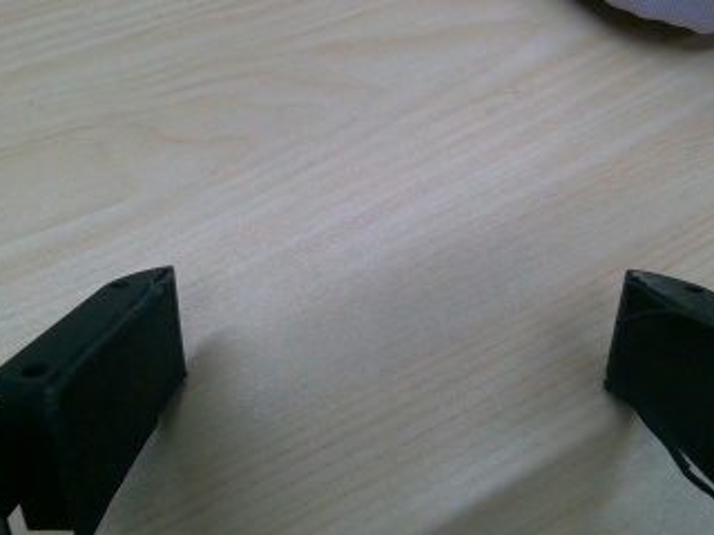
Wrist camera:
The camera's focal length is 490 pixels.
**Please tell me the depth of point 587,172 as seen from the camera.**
0.124m.

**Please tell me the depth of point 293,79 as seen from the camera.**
0.140m.

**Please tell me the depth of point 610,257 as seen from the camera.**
0.113m.

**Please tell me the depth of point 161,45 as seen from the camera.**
0.147m.

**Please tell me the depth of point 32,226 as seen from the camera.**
0.118m.

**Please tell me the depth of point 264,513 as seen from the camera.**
0.090m.

